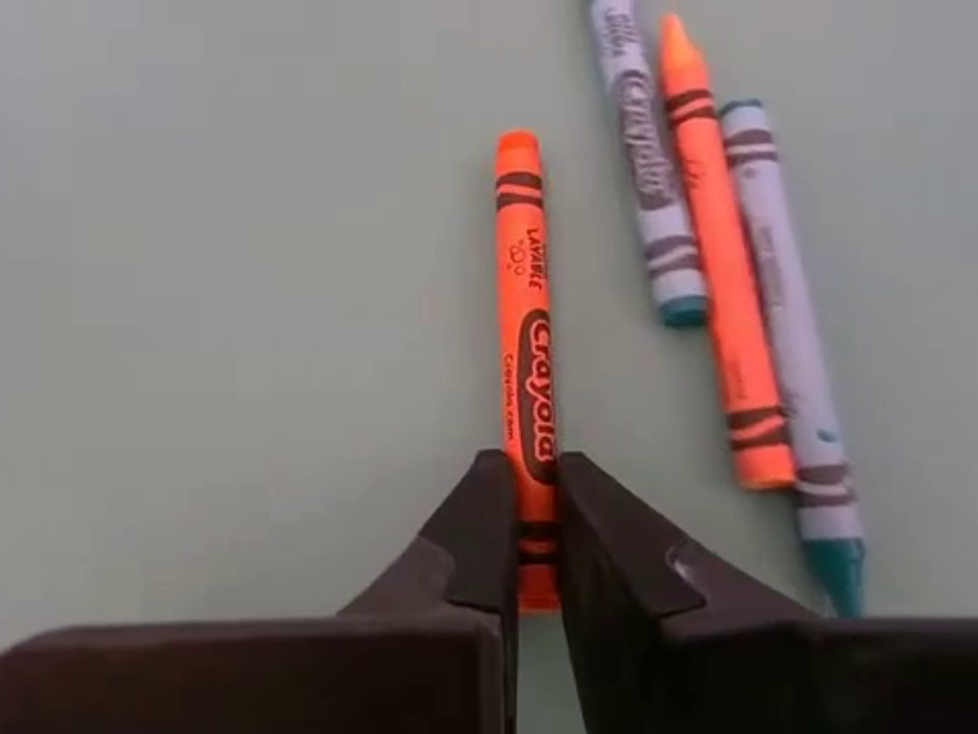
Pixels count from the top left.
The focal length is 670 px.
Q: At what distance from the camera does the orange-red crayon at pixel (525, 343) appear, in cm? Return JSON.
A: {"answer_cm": 10.6}
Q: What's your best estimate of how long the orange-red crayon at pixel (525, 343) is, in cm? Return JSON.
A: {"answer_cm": 8.1}
